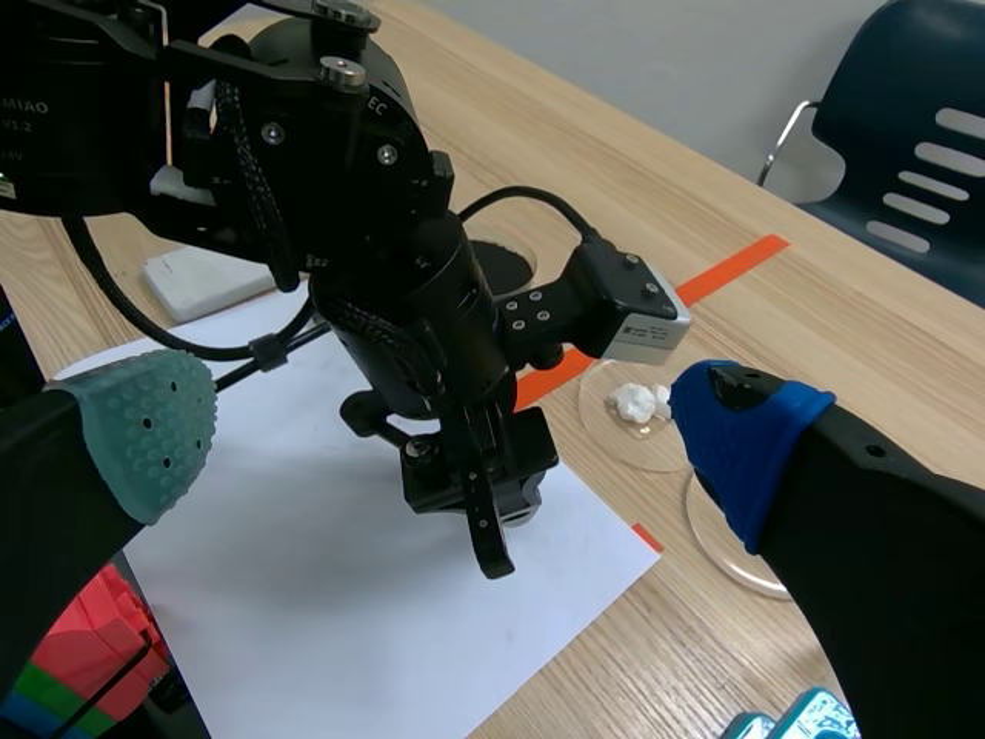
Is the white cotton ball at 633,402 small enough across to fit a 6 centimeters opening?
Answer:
yes
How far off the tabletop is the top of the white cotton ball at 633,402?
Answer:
1.7 centimeters
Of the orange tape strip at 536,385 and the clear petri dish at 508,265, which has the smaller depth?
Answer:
the orange tape strip
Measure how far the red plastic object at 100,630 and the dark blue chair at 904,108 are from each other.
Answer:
115.9 centimeters
